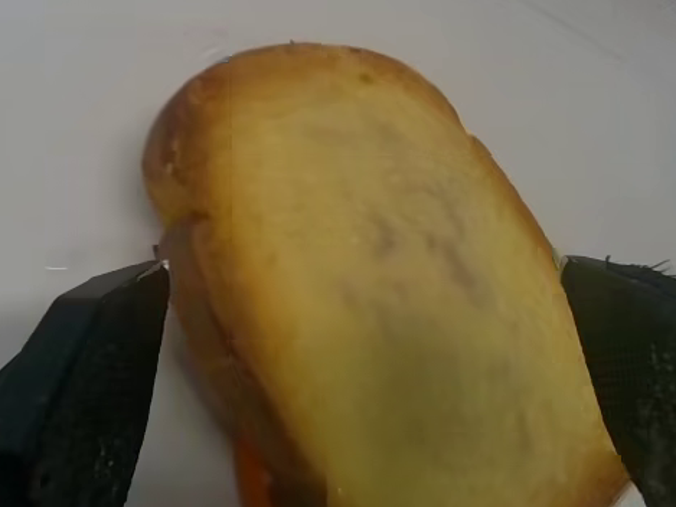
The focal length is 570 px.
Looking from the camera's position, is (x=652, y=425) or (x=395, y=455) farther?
(x=395, y=455)

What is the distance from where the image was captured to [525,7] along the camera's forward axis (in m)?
0.330

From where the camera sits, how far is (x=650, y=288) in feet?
0.265

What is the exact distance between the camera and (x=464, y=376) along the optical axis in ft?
0.399

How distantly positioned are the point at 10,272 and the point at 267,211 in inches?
2.23

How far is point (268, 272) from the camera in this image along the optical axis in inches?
4.20

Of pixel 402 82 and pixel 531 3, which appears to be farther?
pixel 531 3

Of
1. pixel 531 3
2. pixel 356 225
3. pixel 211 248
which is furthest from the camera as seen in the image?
pixel 531 3

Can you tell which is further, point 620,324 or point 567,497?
point 567,497

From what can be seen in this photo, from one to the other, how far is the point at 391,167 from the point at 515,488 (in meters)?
0.075

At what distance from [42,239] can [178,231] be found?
3.8 centimetres

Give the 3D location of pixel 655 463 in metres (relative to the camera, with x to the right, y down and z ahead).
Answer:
(0.042, 0.028, 0.079)

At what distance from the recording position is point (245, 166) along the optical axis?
11.5cm

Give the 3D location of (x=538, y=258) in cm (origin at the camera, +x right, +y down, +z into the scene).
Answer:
(5.4, 0.1, 15.6)

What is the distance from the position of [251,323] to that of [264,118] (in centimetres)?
4.8

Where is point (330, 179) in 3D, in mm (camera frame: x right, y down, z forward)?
(-2, -17, 127)

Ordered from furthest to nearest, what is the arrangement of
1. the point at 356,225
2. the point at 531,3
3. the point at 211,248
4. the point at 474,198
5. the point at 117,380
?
the point at 531,3 > the point at 474,198 > the point at 356,225 > the point at 211,248 > the point at 117,380

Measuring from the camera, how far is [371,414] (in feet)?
0.348

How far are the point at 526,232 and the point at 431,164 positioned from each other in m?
0.034

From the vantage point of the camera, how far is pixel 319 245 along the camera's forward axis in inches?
4.58

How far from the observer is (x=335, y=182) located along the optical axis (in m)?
0.128

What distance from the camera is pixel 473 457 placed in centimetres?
11.4

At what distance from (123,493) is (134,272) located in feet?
0.104
